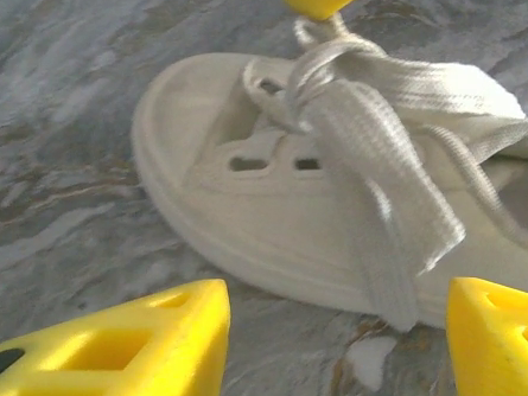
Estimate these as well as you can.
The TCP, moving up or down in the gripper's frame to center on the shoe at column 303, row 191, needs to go 2.5 centimeters down.
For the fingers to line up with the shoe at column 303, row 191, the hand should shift 1.3 centimeters to the left.
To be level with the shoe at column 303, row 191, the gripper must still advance 8.1 centimeters.
